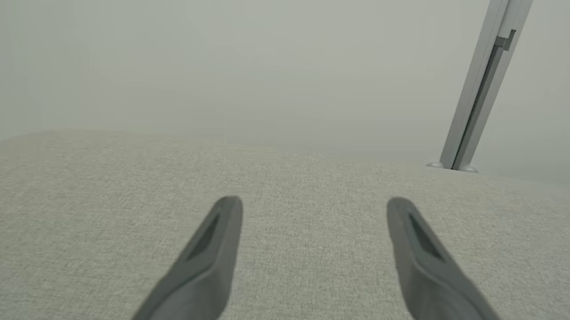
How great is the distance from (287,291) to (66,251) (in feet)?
0.51

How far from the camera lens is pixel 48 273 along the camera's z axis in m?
0.25

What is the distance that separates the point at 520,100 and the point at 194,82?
0.61 metres

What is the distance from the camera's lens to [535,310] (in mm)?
235

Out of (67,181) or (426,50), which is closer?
(67,181)

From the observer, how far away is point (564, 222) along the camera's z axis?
13.40 inches

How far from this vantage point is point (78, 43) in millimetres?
749

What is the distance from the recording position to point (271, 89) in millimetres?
731

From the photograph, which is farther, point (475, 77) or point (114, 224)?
point (475, 77)

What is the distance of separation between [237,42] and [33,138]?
1.200 feet

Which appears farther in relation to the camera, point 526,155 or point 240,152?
point 526,155

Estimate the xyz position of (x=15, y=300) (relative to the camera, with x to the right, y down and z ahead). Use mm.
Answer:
(-159, 83, 232)

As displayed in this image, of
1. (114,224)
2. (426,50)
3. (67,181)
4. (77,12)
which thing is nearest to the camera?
(114,224)

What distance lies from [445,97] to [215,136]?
17.92 inches

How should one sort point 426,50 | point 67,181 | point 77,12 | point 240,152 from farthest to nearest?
point 77,12, point 426,50, point 240,152, point 67,181

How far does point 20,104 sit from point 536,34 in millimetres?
1000

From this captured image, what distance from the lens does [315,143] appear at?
2.504 ft

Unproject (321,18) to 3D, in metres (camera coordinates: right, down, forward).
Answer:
(0.064, -0.245, 0.661)

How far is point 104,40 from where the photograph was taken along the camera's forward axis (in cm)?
74.0

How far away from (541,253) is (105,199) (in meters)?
0.37

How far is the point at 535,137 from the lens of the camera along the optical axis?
0.69 m

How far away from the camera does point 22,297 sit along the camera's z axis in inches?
9.22

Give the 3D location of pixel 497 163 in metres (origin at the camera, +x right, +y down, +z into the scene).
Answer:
(0.433, 0.004, 0.730)
